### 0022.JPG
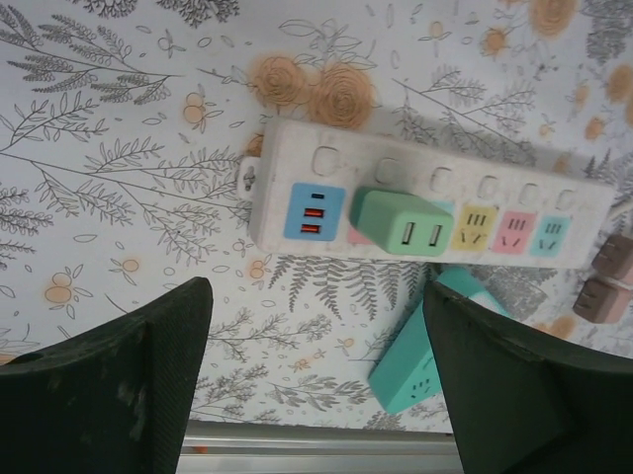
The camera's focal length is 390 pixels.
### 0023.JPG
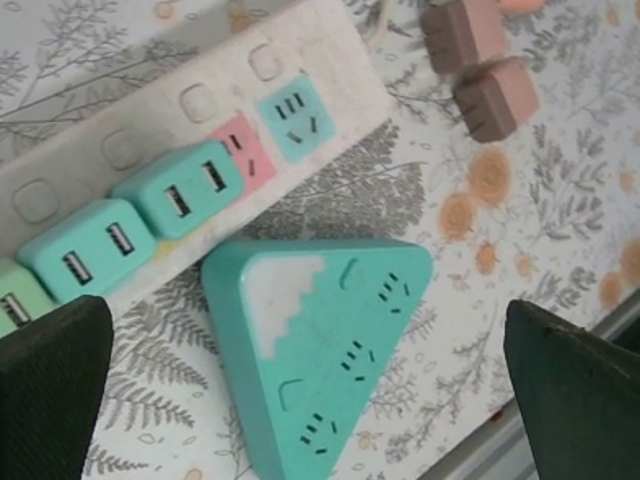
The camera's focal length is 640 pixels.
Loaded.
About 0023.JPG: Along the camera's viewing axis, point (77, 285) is 0.217 m out.
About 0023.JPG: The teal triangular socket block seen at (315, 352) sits 0.312 m from the camera.
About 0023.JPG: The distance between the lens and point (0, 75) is 0.270 m.
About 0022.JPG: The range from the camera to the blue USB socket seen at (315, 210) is 0.231 m.
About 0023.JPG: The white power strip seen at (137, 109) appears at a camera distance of 0.273 m.
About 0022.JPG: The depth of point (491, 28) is 0.259 m.
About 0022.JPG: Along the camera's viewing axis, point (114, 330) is 0.093 m out.
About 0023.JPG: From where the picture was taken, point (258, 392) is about 0.298 m away.
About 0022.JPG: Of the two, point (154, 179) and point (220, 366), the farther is point (220, 366).
